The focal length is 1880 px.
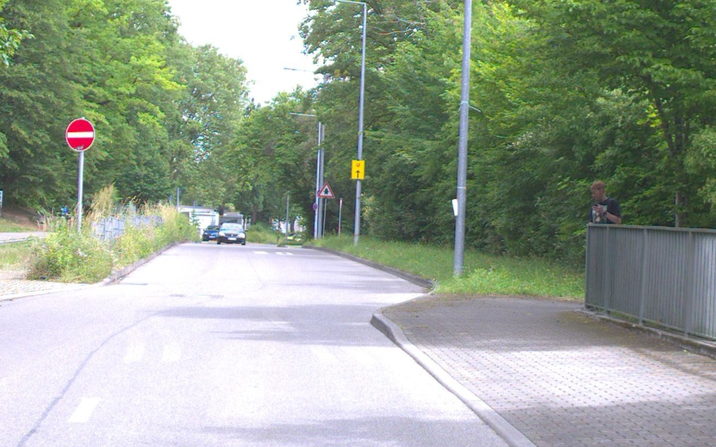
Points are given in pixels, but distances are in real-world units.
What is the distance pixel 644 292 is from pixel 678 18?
10.2 ft

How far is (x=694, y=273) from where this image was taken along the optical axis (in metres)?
19.2

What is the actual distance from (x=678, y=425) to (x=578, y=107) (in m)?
20.9

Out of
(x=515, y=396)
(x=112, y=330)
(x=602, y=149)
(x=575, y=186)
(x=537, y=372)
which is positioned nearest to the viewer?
(x=515, y=396)

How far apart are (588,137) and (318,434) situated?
71.2 ft

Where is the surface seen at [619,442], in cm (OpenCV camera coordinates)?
(163, 136, 1175)

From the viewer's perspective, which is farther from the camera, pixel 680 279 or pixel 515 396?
pixel 680 279

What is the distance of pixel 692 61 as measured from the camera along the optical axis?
2030cm

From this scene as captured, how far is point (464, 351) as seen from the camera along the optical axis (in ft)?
61.3

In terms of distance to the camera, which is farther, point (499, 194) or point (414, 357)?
point (499, 194)

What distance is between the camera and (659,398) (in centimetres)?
1424

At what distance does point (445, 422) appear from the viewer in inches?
512

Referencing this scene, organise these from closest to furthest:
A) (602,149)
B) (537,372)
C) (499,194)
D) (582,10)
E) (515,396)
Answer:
1. (515,396)
2. (537,372)
3. (582,10)
4. (602,149)
5. (499,194)

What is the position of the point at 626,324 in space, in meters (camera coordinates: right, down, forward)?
(3.13, 1.16, 21.90)

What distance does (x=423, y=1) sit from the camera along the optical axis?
62.6m

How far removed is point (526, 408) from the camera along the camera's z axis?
13699 millimetres

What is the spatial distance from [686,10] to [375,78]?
47.6m

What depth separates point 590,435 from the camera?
12.1 m

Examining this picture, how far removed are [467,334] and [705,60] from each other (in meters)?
3.89

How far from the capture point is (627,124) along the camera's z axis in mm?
31290

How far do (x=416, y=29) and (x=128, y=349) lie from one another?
4725 centimetres

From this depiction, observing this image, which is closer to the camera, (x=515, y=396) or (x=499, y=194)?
(x=515, y=396)

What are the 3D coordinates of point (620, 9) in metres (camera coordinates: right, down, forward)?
(2.72, -2.20, 19.42)
